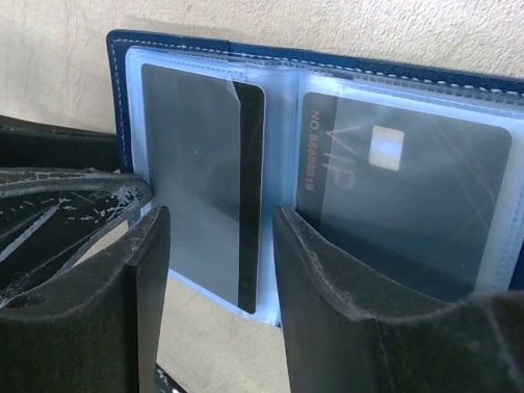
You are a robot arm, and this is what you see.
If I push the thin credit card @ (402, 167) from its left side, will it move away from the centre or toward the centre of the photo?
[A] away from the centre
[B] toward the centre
[A] away from the centre
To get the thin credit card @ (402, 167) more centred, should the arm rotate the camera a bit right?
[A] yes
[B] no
[A] yes
